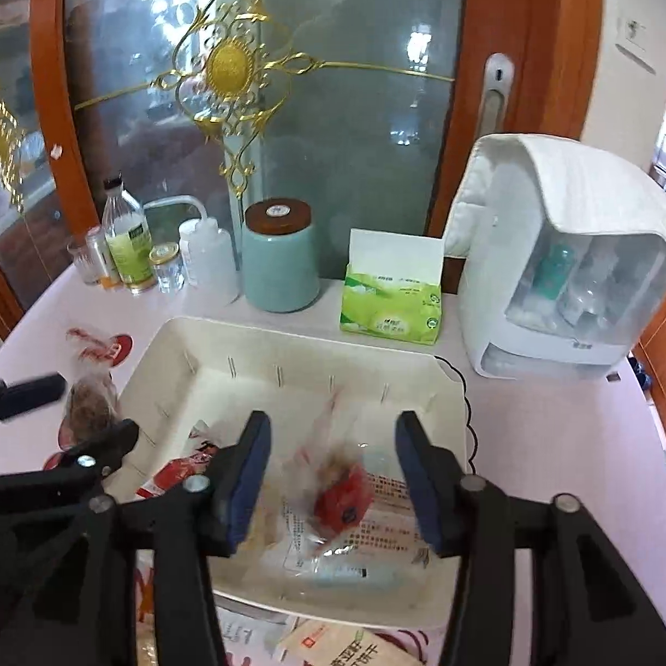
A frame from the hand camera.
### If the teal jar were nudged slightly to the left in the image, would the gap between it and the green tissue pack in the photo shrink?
No

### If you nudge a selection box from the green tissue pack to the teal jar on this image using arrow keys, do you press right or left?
Left

